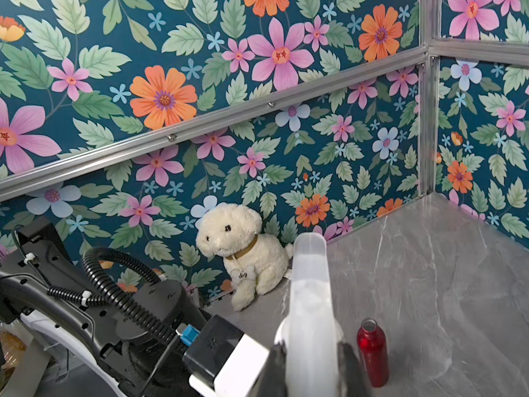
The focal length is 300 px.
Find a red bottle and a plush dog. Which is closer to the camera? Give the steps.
Red bottle: pixel (370, 335), depth ≈ 47.6 cm
Plush dog: pixel (252, 252), depth ≈ 70.3 cm
Comparison: 47.6 < 70.3
Closer to the camera: red bottle
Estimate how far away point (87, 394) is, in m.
0.608
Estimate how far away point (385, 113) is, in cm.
80.2
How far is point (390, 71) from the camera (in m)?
0.735
